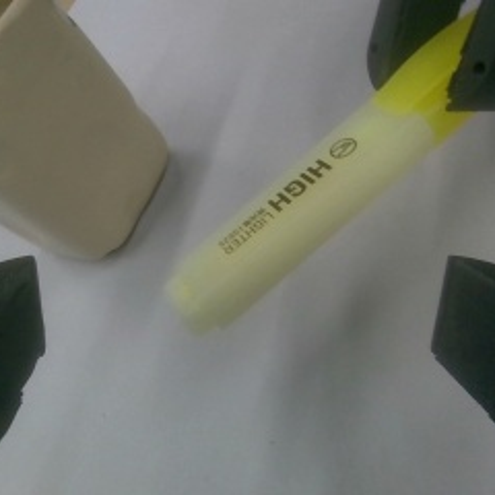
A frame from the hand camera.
What's the real length of the yellow highlighter, longest dimension?
9.2 centimetres.
Judging by the image, how wide do you think the yellow highlighter is?
2.1 centimetres.
